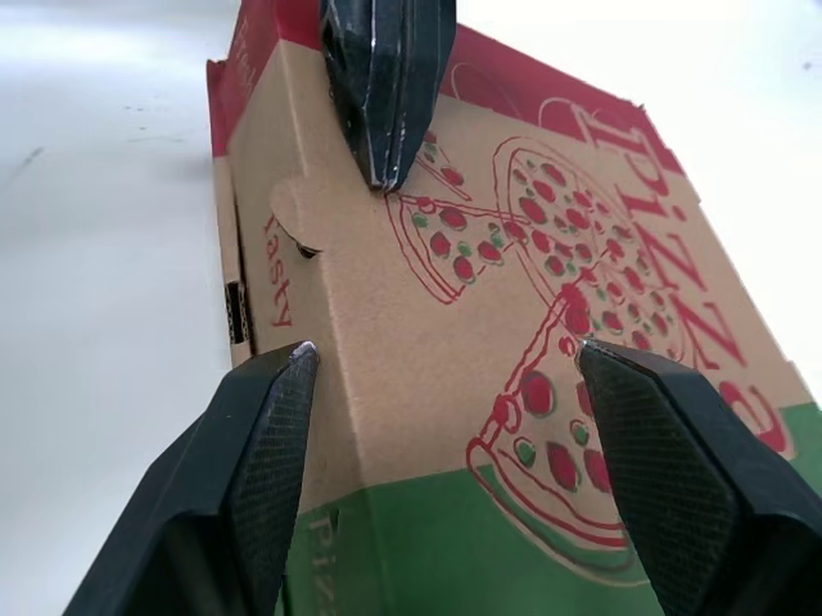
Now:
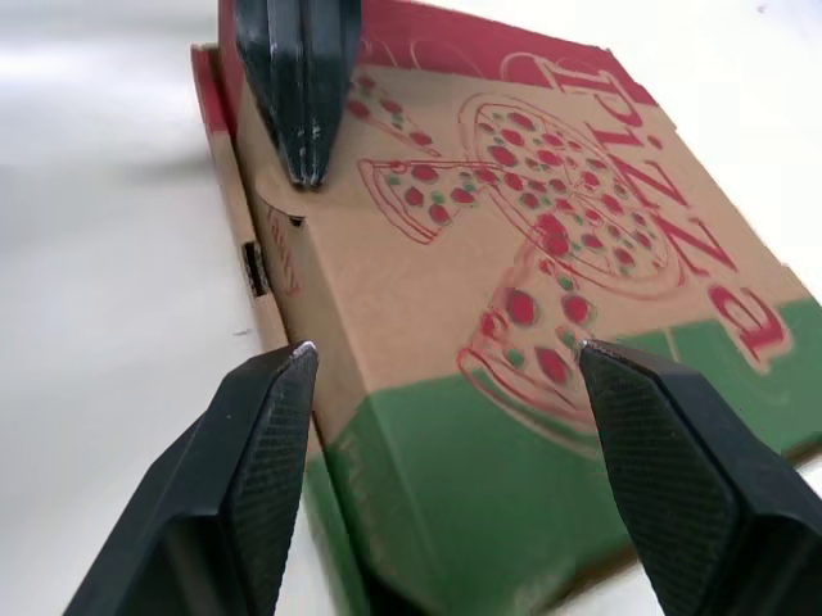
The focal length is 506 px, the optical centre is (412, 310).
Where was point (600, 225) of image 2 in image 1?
[621, 302]
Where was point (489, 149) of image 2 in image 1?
[520, 201]
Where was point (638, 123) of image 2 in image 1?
[665, 191]
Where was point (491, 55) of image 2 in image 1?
[530, 96]
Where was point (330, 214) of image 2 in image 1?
[348, 252]
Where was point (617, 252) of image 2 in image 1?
[635, 335]
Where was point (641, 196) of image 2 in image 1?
[662, 274]
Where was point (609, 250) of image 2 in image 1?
[628, 333]
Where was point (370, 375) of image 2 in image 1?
[368, 460]
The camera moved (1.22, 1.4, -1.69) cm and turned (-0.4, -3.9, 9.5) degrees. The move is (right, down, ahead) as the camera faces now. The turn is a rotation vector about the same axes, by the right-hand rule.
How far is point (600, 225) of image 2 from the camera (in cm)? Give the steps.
In image 1: (621, 302)
Lens distortion: small
Corrected for the turn = (621, 302) rotated by (0.4, 3.9, -9.5) degrees = (658, 260)
Disparity in x = 658 - 600 = 58 px
Pixels from centre = 658 - 412 = 246 px
Depth = (focal length * move right - pixels from centre * move ahead) / disparity = (506 * 1.22 - 246 * (-1.69)) / 58 = (617.32 - (-415.74)) / 58 = 1033.06 / 58 = 17.8 cm
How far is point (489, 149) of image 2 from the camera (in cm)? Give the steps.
In image 1: (520, 201)
Lens distortion: small
Corrected for the turn = (520, 201) rotated by (0.4, 3.9, -9.5) degrees = (536, 176)
Disparity in x = 536 - 489 = 47 px
Pixels from centre = 536 - 412 = 124 px
Depth = (focal length * move right - pixels from centre * move ahead) / disparity = (506 * 1.22 - 124 * (-1.69)) / 47 = (617.32 - (-209.56)) / 47 = 826.88 / 47 = 17.6 cm
